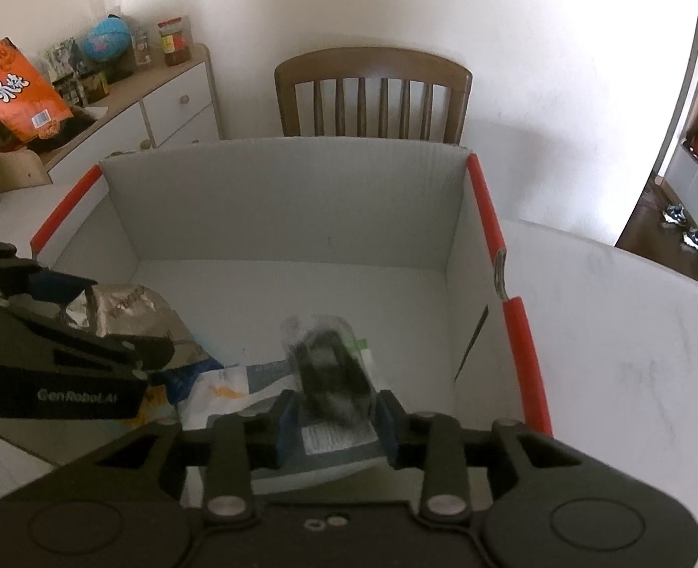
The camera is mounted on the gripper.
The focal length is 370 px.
- camera depth of the point at (565, 122): 797 millimetres
- the point at (323, 108) camera range: 861 millimetres
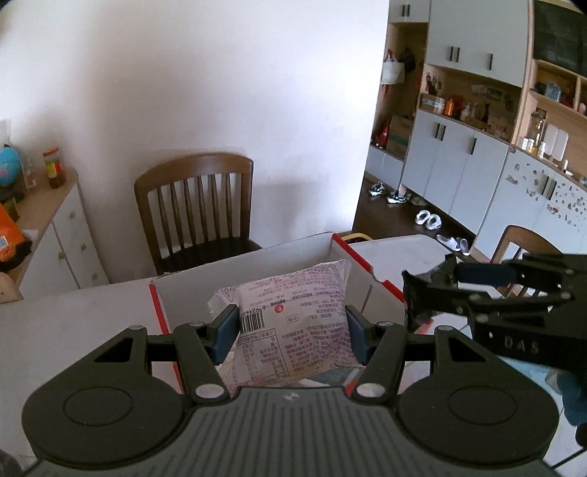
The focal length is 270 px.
- camera depth of the point at (351, 289): 414 millimetres
- the point at (382, 121) camera range: 2710 millimetres
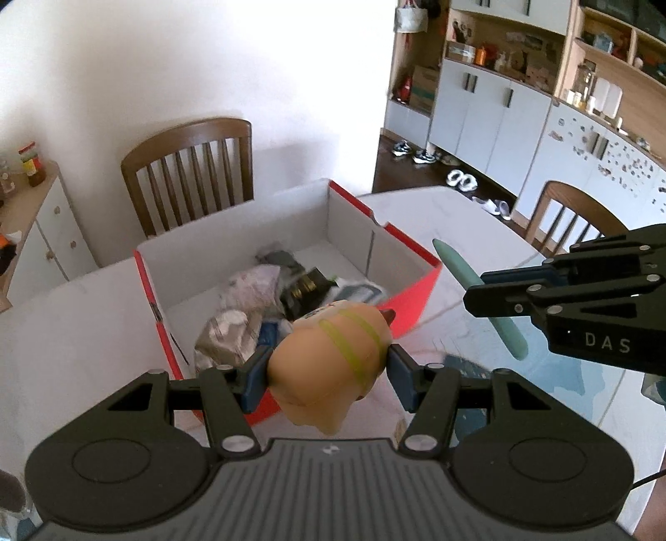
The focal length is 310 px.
- camera depth of the point at (389, 295): 419 millimetres
- the point at (530, 224) camera range: 923 millimetres
